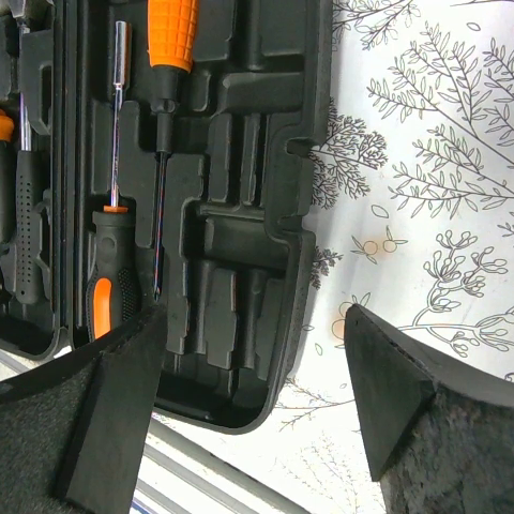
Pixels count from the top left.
Prompt: How far is it, along the gripper's heading, from the fingertips to the case at (x=251, y=117)?
Response: 92 mm.

Prompt: whats the distance gripper tips -> the screwdriver at (x=172, y=18)
Response: 151 mm.

Prompt: teleop check: sideways distance from claw to the case at (x=251, y=117)?
Response: 2 mm to the left.

